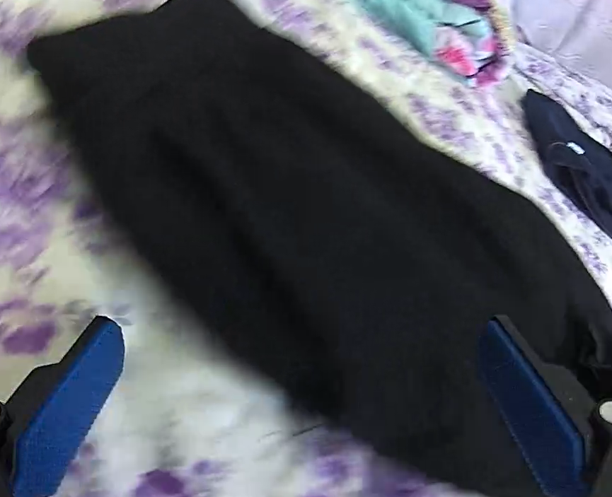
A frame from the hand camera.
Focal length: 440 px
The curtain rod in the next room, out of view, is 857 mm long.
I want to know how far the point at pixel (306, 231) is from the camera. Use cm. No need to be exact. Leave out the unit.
15
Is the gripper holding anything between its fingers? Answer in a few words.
No, its fingers are open.
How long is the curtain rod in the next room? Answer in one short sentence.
The curtain rod is 857 mm long.
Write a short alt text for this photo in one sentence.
A black garment lies on a floral sheet between the blue-padded fingers of a gripper.
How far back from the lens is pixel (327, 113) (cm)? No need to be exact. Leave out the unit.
18
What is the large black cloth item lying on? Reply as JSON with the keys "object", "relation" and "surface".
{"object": "large black cloth item", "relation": "on", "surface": "white fabric with purple flowers"}
